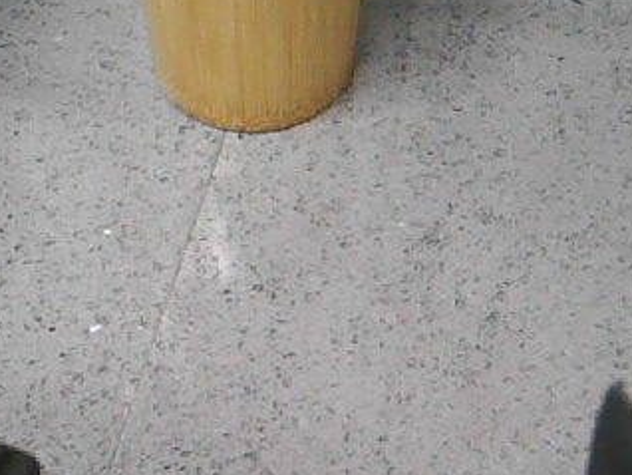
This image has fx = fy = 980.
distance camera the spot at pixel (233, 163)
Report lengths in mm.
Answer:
Roughly 364 mm.
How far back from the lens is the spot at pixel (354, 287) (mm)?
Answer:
Roughly 337 mm.
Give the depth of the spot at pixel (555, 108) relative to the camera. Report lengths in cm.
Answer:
Roughly 38.0 cm.
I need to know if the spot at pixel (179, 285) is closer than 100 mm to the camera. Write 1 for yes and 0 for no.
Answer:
0
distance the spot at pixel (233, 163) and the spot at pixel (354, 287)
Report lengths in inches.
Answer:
Roughly 2.7 in.
